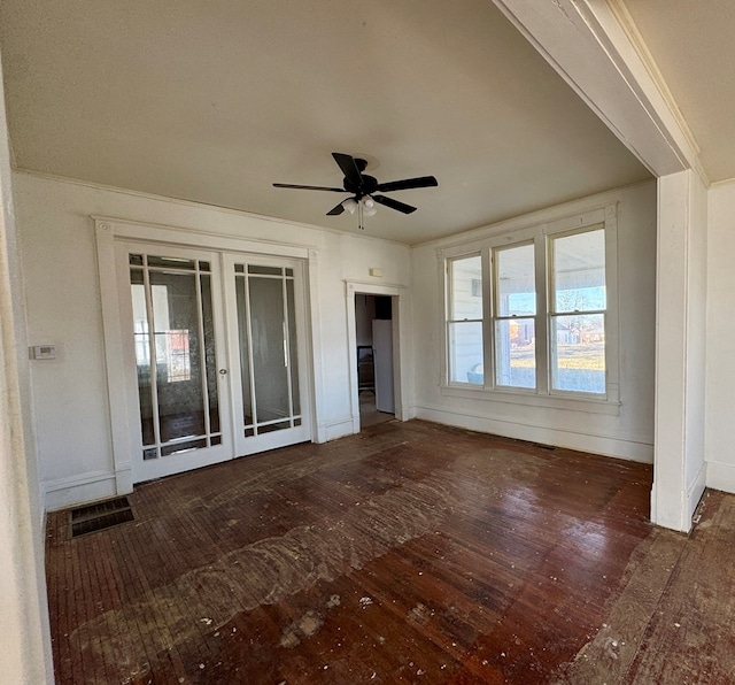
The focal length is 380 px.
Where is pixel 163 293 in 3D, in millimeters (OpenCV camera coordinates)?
(-2109, -505, 3881)

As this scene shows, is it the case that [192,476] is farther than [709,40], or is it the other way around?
[192,476]

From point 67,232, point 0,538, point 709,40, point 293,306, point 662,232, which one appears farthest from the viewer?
point 293,306

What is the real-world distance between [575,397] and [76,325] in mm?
5095

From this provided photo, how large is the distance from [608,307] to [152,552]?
184 inches

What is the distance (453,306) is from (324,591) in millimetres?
4240

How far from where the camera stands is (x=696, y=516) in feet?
9.22

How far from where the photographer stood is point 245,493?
3441 mm

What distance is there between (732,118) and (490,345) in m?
3.16

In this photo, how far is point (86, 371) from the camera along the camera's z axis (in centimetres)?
338

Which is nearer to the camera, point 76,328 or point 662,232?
point 662,232

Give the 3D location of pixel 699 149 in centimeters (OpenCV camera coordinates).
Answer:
(234, -135, 264)

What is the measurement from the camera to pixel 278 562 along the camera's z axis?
2416 millimetres

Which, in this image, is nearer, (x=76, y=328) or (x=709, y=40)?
(x=709, y=40)

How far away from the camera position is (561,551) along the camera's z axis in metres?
2.43

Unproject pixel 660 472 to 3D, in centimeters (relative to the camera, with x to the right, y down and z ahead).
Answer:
(211, 94, 270)

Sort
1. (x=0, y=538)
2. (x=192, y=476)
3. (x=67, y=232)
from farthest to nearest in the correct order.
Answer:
(x=192, y=476)
(x=67, y=232)
(x=0, y=538)

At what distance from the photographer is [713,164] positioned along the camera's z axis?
113 inches

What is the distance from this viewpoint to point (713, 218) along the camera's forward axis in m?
3.20

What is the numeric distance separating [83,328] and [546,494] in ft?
14.2

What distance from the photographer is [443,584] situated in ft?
7.12

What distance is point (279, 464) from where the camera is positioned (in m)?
4.14

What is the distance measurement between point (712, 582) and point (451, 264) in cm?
432
